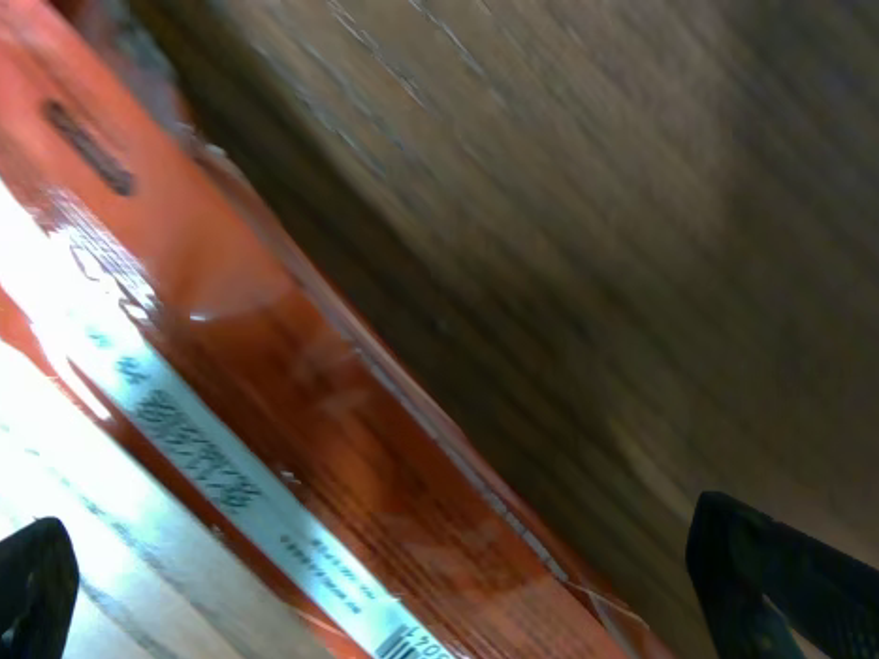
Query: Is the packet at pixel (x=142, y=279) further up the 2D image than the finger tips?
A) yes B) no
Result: A
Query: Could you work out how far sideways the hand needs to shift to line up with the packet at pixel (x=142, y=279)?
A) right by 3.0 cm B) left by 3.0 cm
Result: B
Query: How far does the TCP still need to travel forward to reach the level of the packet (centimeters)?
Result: 0.7 cm
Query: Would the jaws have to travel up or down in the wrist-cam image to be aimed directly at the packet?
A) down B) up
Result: B
